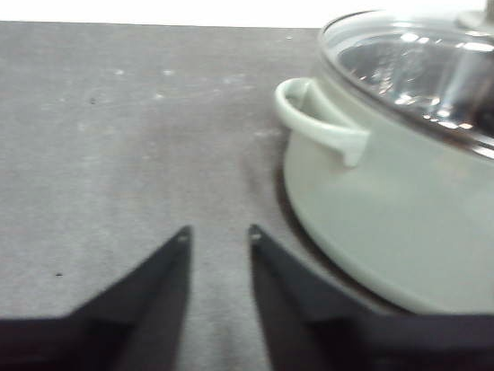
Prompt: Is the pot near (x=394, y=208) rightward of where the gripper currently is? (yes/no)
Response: yes

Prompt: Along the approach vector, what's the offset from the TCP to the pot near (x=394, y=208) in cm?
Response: 8.9 cm

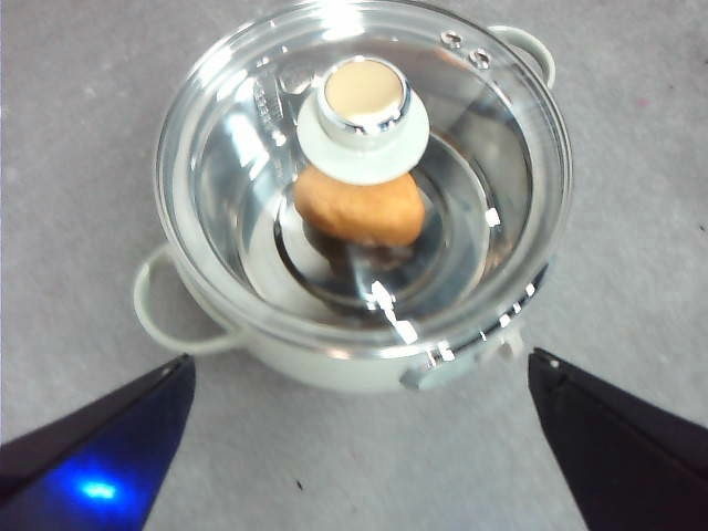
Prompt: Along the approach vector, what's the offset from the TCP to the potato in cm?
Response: 19.0 cm

